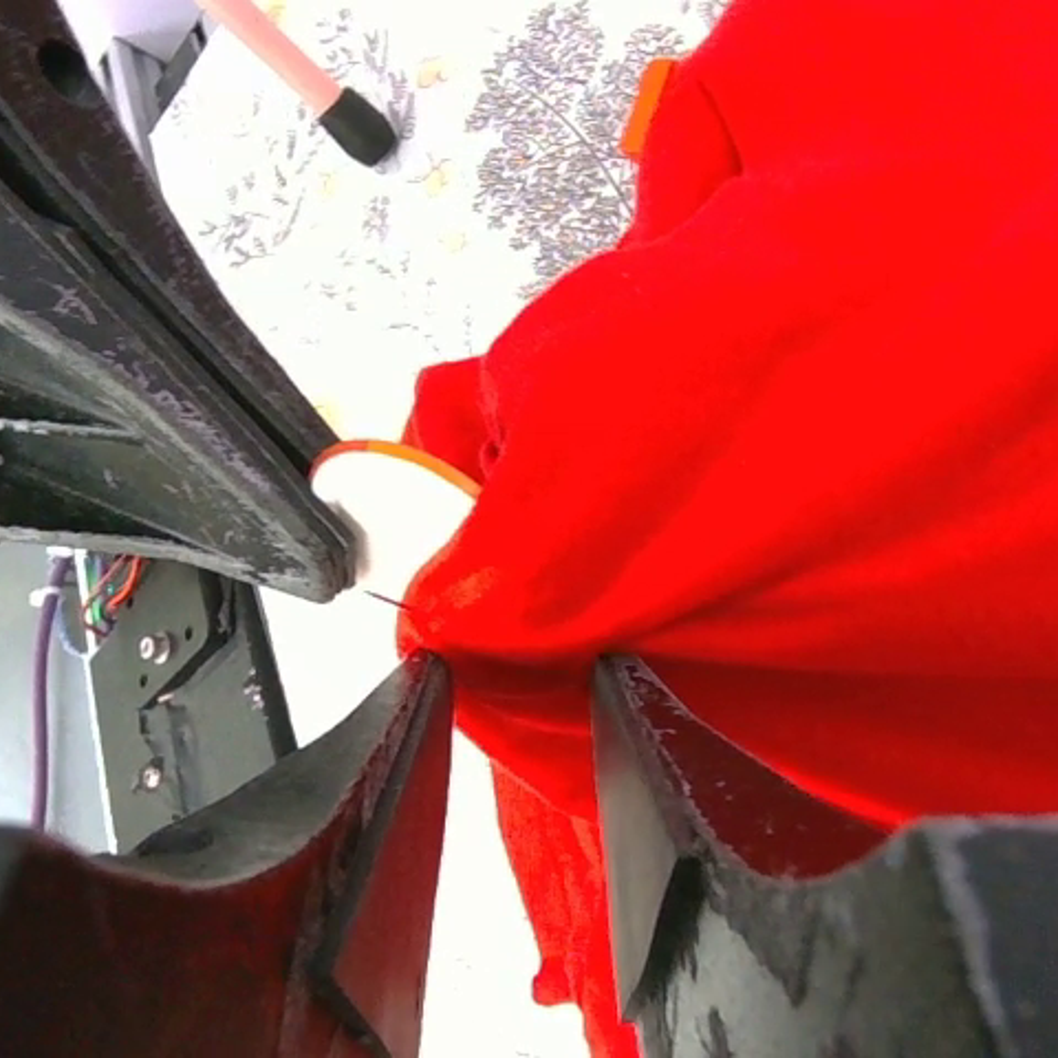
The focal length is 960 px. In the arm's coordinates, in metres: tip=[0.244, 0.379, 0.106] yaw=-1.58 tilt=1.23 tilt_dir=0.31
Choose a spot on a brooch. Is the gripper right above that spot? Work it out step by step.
Brooch: at (393, 503)
Spot straight below the gripper: (802, 690)
Error right in the image ~ 0.000 m
Error up in the image ~ 0.020 m
Image right, in the arm's axes = (cos(yaw), sin(yaw)) = (cos(-1.58), sin(-1.58)) = (-0.009, -1.000)
Image up, in the arm's axes = (-sin(yaw), cos(yaw)) = (1.000, -0.009)
Move = error right * image right + error up * image up = 0.000 * (-0.009, -1.000) + 0.020 * (1.000, -0.009) = (0.020, 0.000) m
Goal = tip + move = (0.244, 0.379) + (0.020, 0.000) = (0.264, 0.379) m
Distance to move = sqrt(0.020**2 + 0.000**2) = 0.02000 m
Lined up (within 0.02 m)? 0.02000 >= 0.02, so no
